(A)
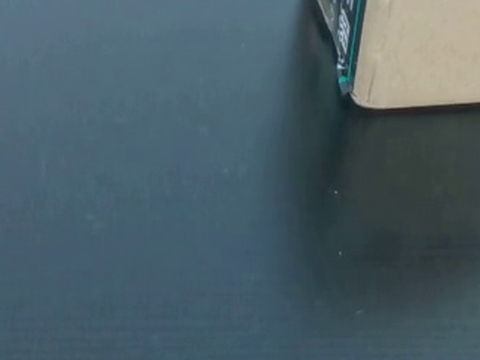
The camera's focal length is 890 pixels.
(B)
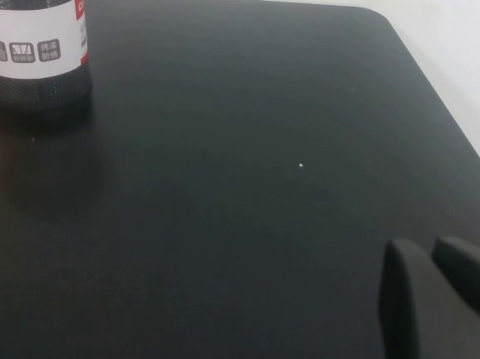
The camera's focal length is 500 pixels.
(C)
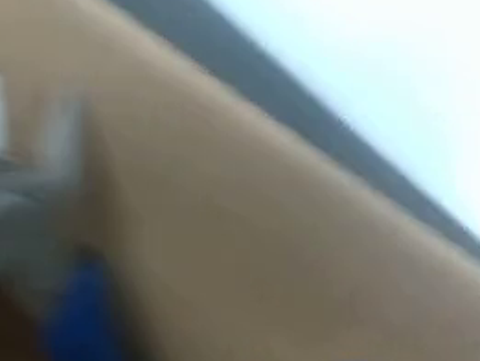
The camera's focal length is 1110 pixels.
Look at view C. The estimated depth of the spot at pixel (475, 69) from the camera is 15.2 inches.
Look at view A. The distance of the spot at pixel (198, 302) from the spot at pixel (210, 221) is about 1.4 inches.
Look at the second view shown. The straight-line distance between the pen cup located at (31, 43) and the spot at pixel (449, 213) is 12.1 inches.
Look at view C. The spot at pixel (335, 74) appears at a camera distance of 16.2 inches.
